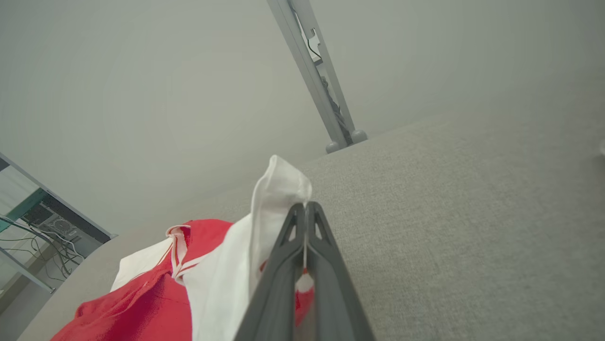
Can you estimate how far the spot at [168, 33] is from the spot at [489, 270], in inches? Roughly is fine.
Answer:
That's roughly 26in.
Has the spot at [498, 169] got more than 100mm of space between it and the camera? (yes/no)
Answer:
Yes.
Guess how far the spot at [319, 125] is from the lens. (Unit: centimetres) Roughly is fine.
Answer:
Somewhere near 61cm.
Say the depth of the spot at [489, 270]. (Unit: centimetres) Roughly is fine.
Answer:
Maybe 14cm.
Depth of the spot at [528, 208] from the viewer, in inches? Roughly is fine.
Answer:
About 6in.
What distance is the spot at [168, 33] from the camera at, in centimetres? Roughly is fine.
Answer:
50cm or so.
